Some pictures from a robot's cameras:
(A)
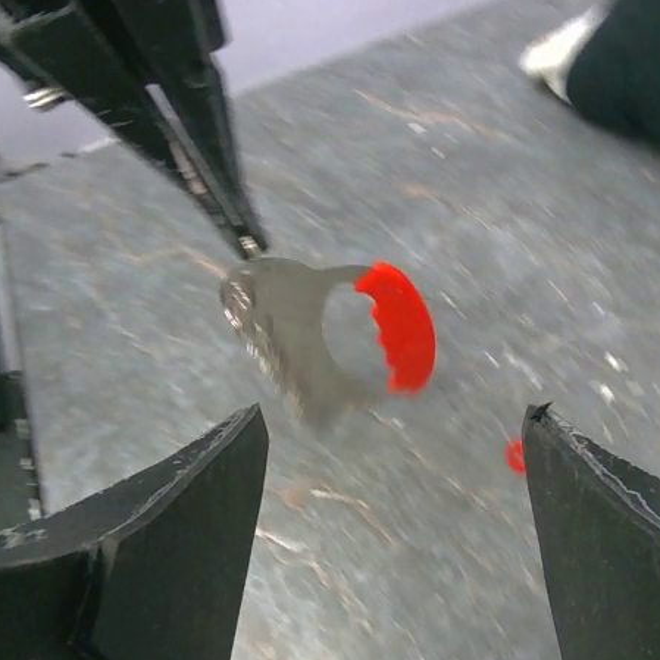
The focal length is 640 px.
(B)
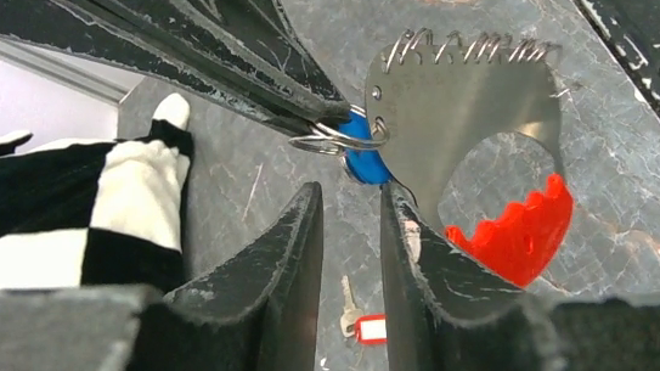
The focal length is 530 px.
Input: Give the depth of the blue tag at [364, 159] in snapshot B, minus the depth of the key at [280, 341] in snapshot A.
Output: -10.1 cm
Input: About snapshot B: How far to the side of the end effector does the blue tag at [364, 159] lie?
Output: 0.4 cm to the right
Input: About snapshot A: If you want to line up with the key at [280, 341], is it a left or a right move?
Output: left
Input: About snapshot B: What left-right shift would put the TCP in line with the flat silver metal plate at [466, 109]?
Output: 3.3 cm to the right
